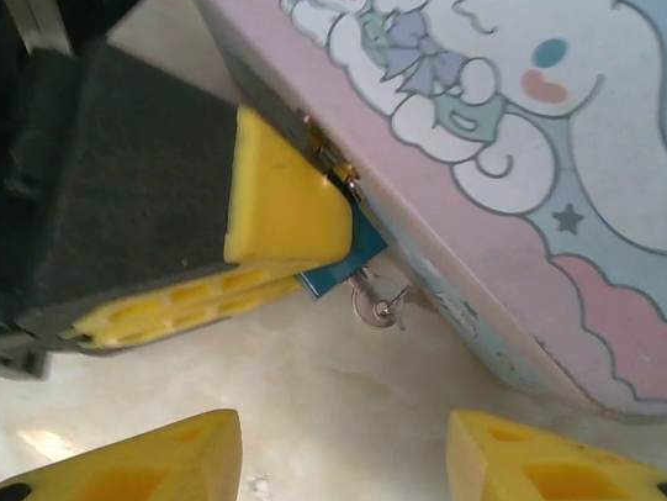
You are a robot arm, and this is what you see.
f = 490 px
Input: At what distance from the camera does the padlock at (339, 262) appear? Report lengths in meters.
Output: 0.124
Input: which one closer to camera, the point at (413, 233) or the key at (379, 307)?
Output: point at (413, 233)
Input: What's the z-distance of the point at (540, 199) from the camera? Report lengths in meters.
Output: 0.092
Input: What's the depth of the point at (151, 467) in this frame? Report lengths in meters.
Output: 0.071
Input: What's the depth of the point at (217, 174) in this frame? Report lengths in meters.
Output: 0.097
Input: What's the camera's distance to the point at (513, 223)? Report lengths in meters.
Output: 0.092
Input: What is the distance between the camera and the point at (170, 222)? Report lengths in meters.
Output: 0.091
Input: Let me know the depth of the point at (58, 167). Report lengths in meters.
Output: 0.091
